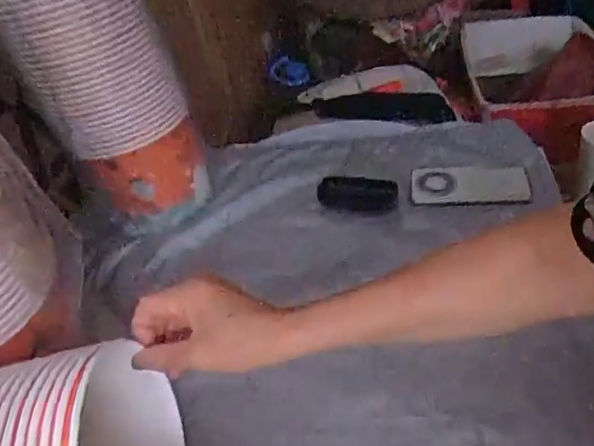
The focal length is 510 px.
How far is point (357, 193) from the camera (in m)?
0.720
